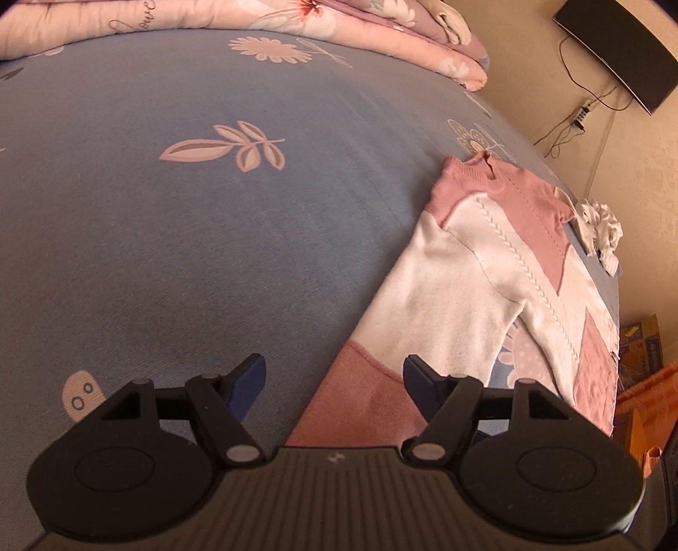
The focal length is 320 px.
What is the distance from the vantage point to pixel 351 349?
8.23 inches

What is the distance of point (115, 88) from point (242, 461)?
1.267 ft

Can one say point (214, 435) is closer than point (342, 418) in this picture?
Yes

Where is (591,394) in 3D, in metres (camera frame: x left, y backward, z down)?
(-0.400, -0.355, 0.171)

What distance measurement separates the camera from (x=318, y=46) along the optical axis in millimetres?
516

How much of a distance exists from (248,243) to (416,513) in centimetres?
20.7

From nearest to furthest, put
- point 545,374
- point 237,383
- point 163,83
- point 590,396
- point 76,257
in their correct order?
1. point 237,383
2. point 76,257
3. point 163,83
4. point 545,374
5. point 590,396

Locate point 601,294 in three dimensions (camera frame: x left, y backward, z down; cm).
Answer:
(-67.7, -59.9, 2.2)

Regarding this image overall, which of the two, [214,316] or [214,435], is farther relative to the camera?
[214,316]

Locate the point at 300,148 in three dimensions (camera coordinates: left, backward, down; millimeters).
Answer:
(37, -303, -142)

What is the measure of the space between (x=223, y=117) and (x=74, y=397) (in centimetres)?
28.5

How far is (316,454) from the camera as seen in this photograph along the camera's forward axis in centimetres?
5.9

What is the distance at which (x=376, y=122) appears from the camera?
41.0cm

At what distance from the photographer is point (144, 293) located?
0.559 ft

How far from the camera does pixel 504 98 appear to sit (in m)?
1.397

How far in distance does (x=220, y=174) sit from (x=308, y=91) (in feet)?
0.756

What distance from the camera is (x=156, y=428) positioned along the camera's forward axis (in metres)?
0.061

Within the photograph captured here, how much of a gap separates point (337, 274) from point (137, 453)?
0.202 meters

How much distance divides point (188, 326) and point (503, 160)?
2.397 feet

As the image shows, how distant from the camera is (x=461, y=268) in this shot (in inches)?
11.88

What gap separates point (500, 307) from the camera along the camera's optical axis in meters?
0.312

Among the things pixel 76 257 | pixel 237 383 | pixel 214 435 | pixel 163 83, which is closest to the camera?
pixel 214 435

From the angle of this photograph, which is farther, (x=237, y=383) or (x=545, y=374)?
(x=545, y=374)
